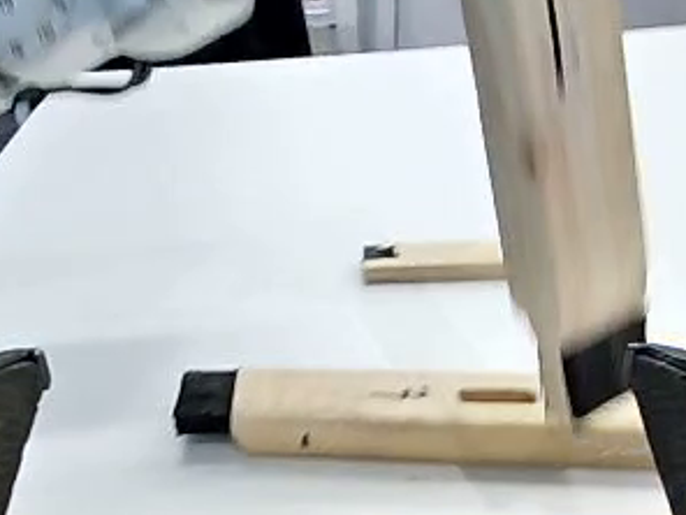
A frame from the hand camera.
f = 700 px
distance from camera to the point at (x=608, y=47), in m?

Its depth is about 0.189 meters.

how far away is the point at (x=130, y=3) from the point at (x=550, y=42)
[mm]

157 millimeters or so.

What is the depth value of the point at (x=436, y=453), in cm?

28.1 centimeters or so.

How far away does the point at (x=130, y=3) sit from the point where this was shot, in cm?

Somewhere near 26.3 centimeters.

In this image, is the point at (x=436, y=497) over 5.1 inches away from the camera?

Yes.

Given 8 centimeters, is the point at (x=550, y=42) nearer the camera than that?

No.

